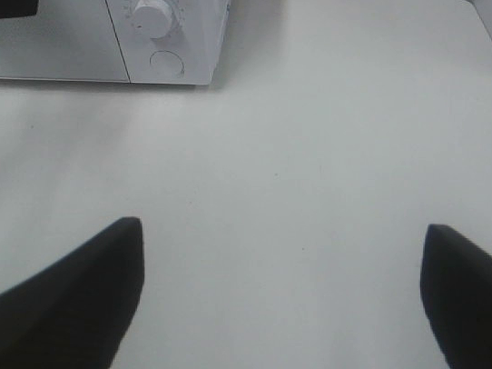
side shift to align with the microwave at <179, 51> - Left by 10.8 centimeters
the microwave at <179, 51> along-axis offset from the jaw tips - 38.9 centimeters
